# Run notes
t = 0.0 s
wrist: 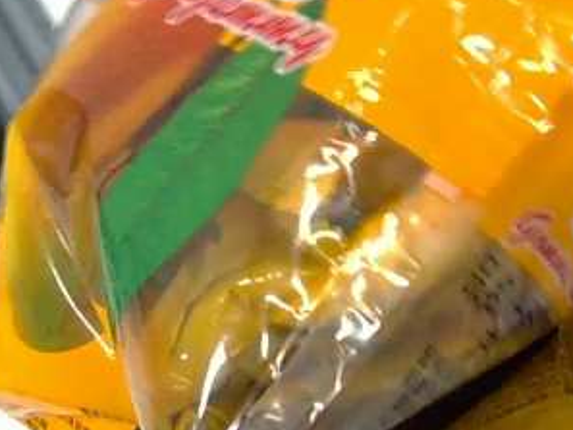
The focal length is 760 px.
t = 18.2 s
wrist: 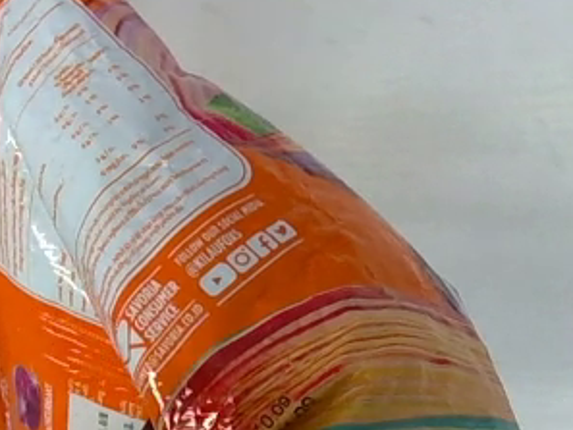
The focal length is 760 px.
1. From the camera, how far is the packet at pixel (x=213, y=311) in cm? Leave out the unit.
9.9
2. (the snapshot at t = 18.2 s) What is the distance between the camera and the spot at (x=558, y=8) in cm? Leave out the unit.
31.8
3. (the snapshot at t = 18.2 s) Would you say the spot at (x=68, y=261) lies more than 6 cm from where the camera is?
Yes.
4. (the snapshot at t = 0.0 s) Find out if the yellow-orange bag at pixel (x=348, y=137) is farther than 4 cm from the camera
Yes.
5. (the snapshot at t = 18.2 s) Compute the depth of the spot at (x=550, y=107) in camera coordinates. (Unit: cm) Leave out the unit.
32.0
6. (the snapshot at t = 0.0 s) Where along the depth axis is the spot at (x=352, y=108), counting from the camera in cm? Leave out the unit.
10.0
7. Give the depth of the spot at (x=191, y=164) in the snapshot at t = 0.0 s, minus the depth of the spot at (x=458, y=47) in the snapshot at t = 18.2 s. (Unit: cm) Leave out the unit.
-22.8
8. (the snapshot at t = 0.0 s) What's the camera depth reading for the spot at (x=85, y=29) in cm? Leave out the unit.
13.3
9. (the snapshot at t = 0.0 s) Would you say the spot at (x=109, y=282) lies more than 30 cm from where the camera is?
No.
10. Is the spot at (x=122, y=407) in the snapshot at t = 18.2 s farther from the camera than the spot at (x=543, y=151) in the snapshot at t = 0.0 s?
Yes.
